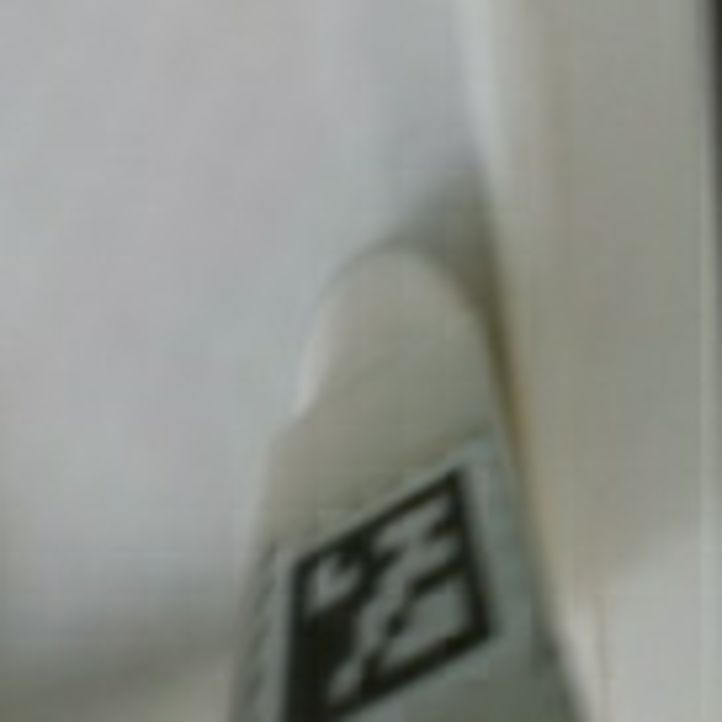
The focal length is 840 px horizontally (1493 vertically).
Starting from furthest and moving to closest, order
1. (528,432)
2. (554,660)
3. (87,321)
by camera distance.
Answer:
(87,321) > (528,432) > (554,660)

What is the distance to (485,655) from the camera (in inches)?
3.12

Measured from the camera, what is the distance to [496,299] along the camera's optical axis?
134mm

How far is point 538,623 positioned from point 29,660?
0.101m

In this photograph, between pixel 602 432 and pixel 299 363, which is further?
pixel 299 363

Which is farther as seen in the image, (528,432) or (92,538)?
(92,538)

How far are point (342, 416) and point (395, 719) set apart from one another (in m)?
0.039

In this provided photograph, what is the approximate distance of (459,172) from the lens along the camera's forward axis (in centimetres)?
13.3

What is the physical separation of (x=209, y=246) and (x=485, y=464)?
5.5 centimetres

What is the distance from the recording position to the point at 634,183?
10.8cm

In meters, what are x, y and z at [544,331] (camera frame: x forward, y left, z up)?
(0.112, -0.025, 0.002)

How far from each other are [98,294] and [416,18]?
0.181 ft

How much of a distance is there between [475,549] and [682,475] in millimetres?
43

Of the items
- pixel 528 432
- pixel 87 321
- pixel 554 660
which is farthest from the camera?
pixel 87 321

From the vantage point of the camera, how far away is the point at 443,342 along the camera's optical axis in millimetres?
121

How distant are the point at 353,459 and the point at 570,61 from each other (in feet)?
0.129

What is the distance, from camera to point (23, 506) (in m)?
0.142

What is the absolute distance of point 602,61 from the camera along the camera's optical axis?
105mm

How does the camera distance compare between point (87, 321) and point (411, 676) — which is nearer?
point (411, 676)

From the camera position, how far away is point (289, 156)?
0.131 meters

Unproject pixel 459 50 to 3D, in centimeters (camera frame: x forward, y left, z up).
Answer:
(12.9, -1.5, 2.7)

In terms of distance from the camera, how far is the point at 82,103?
0.129m

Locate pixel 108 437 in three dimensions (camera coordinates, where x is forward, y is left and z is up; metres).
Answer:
(0.140, 0.041, -0.007)
